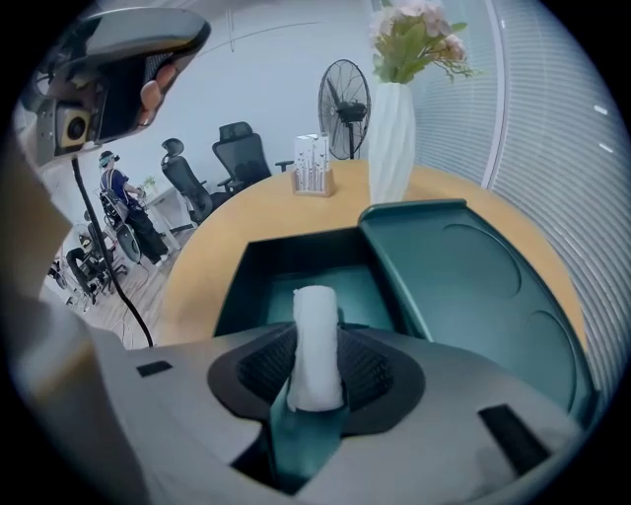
Verify: point (278,155) has smaller depth from the camera than point (398,143).
a. Yes
b. No
=> b
Estimate how far from the lens point (431,151) is.
a. 650 millimetres
b. 321 millimetres
c. 159 millimetres
=> a
the depth at point (202,154)?
a. 3009 millimetres
b. 1463 millimetres
=> b
Camera-to-point (193,182) range?
a. 1590 millimetres
b. 1116 millimetres
c. 2265 millimetres
=> b
Estimate depth: point (226,131).
a. 1136 millimetres
b. 3185 millimetres
c. 2259 millimetres
d. 1602 millimetres
=> a
Taking 60 millimetres as the threshold, is point (412,230) beyond it from the camera?
a. Yes
b. No
=> a
Any idea how far point (412,230) is from point (431,151)?
a. 459 millimetres
b. 987 millimetres
c. 2118 millimetres
=> b
